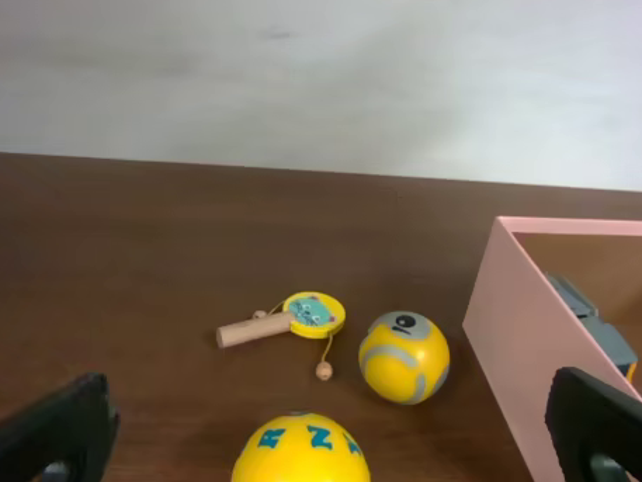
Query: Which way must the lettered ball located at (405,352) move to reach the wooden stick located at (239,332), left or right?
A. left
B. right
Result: A
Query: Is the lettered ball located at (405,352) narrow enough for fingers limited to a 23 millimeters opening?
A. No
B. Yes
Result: A
